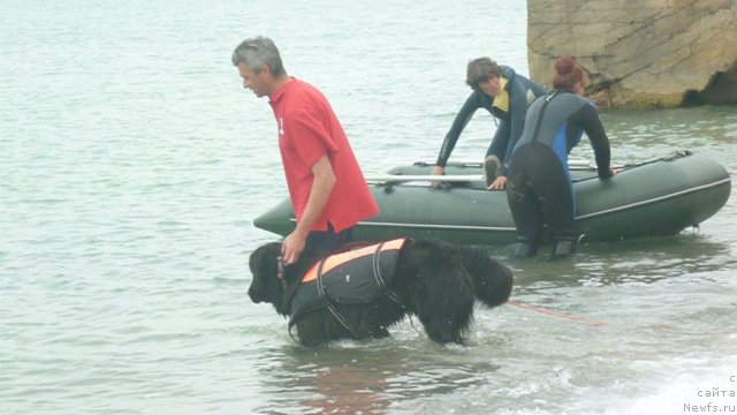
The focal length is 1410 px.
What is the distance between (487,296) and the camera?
26.2 ft

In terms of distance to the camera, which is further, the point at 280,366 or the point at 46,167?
the point at 46,167

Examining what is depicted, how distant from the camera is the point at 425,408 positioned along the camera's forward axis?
744 centimetres

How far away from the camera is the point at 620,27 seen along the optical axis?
1911 cm

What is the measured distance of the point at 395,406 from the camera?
754cm

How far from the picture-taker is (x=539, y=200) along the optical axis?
10.7 m

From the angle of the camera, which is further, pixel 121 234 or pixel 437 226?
pixel 121 234

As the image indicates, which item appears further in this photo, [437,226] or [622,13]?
[622,13]

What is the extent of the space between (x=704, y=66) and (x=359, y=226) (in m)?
8.59

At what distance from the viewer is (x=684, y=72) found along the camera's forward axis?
62.3ft

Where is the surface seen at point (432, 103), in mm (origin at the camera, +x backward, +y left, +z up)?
(-26578, -1205, 1964)

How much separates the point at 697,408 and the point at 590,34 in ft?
42.6

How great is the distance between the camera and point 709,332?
8.40m

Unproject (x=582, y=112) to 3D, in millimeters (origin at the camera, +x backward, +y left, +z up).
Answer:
(-10508, -1592, 708)

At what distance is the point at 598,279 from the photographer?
1046cm

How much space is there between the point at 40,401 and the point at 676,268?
4778mm

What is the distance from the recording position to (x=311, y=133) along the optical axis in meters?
7.62

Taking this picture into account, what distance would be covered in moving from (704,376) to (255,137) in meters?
17.0

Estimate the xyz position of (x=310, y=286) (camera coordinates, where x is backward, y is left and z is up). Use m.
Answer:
(-7.98, 0.33, -0.45)

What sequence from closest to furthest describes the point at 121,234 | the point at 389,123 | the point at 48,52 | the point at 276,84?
the point at 276,84 < the point at 121,234 < the point at 389,123 < the point at 48,52

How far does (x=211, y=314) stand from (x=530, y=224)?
2548 millimetres

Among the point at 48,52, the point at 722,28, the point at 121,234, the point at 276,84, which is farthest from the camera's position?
the point at 48,52

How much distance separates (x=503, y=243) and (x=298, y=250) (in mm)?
3854
